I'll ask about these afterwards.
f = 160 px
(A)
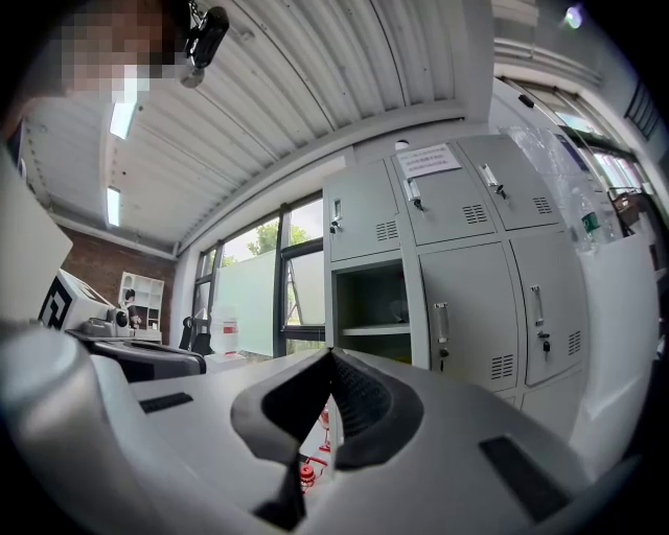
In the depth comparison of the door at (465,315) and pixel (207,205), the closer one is the door at (465,315).
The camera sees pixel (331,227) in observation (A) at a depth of 0.55 metres.
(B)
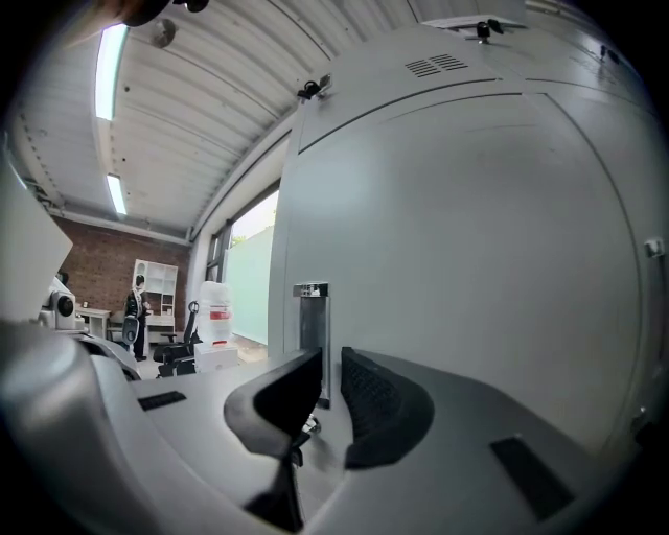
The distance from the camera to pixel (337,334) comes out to 0.11 metres.
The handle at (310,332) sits 0.12 metres from the camera.
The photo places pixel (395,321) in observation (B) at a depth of 0.08 metres.
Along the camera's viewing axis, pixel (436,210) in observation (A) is 0.44 metres out.
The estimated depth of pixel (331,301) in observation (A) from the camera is 0.52 metres.
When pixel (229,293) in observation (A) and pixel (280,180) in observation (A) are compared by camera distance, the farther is pixel (229,293) in observation (A).
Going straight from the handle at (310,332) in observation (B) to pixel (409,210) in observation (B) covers 0.11 metres.
